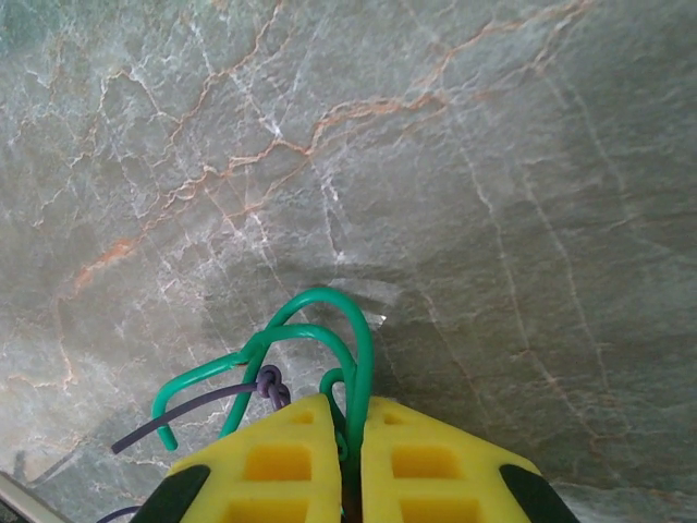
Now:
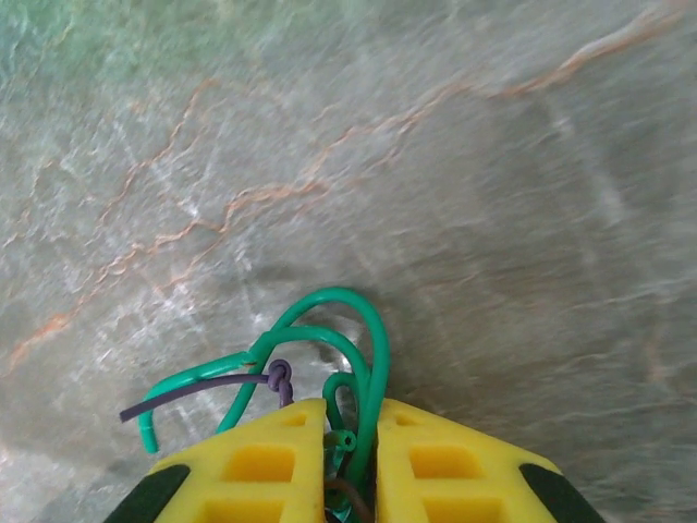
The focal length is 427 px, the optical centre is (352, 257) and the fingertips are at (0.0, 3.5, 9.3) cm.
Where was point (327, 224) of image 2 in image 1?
[439, 148]
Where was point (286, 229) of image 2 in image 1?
[387, 153]
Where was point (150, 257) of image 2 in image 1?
[223, 182]
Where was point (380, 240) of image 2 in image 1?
[506, 170]
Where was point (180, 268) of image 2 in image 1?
[255, 195]
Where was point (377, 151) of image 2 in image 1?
[520, 54]
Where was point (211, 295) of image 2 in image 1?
[288, 228]
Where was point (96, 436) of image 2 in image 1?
[155, 366]
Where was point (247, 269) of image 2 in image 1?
[334, 199]
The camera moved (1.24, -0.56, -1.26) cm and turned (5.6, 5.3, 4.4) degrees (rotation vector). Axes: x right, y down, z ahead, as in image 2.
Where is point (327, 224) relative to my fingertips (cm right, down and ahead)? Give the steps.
Same point in image 1: (439, 148)
Lens distortion: small
With the camera's turn undone = (439, 148) rotated by (-5.6, -5.3, -4.4) degrees = (390, 188)
Shift in x = 390 − 327 = 63 px
Pixels from centre = 390 − 352 = 38 px
Depth = (focal length × move right − pixels from centre × move ahead) ÷ shift = (427 × 1.24 − 38 × (-1.26)) ÷ 63 = (529.48 − (-47.88)) ÷ 63 = 577.36 ÷ 63 = 9.2 cm
Right of the camera = (x − centre x) × depth ÷ focal length = (327 − 352) × 9.2 ÷ 427 = -0.5 cm
Down from the camera = (y − centre y) × depth ÷ focal length = (224 − 257) × 9.2 ÷ 427 = -0.7 cm
From the fingertips = (right, down, depth) − fingertips = (-0.5, -0.7, 9.2) − (0.0, 3.5, 9.3) = (-0.5, -4.2, -0.1) cm
Is that point where the fingertips would close? no
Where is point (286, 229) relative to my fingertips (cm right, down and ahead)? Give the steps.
Same point in image 1: (387, 153)
Lens distortion: small
With the camera's turn undone = (387, 153) rotated by (-5.6, -5.3, -4.4) degrees = (341, 196)
Shift in x = 341 − 286 = 55 px
Pixels from centre = 341 − 352 = -11 px
Depth = (focal length × move right − pixels from centre × move ahead) ÷ shift = (427 × 1.24 − (-11) × (-1.26)) ÷ 55 = (529.48 − 13.86) ÷ 55 = 515.62 ÷ 55 = 9.4 cm
Right of the camera = (x − centre x) × depth ÷ focal length = (286 − 352) × 9.4 ÷ 427 = -1.5 cm
Down from the camera = (y − centre y) × depth ÷ focal length = (229 − 257) × 9.4 ÷ 427 = -0.6 cm
From the fingertips = (right, down, depth) − fingertips = (-1.5, -0.6, 9.4) − (0.0, 3.5, 9.3) = (-1.5, -4.1, 0.1) cm
Is that point where the fingertips would close? no
